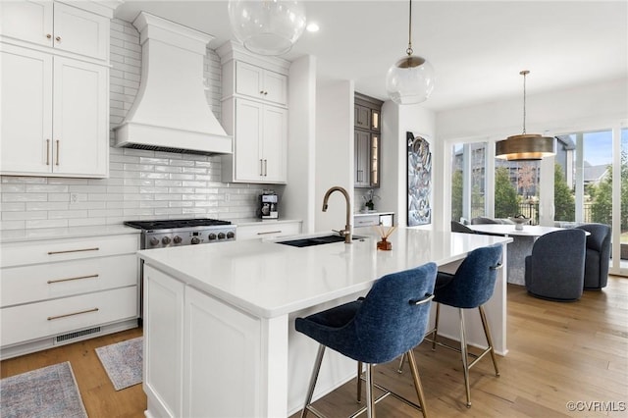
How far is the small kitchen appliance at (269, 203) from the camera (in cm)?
430.9
